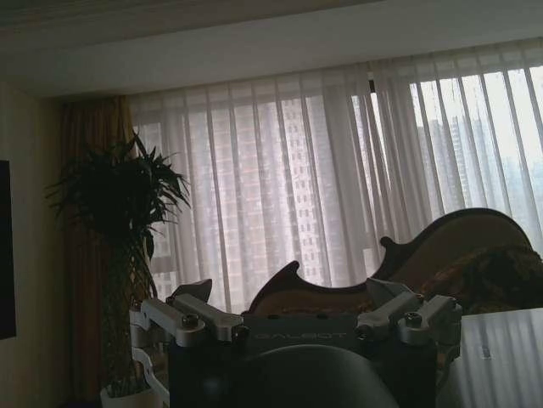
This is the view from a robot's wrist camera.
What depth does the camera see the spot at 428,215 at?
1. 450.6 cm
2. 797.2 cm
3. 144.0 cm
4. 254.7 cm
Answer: 4. 254.7 cm
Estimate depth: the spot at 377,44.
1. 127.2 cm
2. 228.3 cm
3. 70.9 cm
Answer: 2. 228.3 cm
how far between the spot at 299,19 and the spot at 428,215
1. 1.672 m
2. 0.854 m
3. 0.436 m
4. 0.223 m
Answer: 1. 1.672 m
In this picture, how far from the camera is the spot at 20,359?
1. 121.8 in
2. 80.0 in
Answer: 2. 80.0 in
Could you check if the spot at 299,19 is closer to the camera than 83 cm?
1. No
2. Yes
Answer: 1. No
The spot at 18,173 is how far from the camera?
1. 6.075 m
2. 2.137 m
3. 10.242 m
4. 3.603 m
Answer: 2. 2.137 m
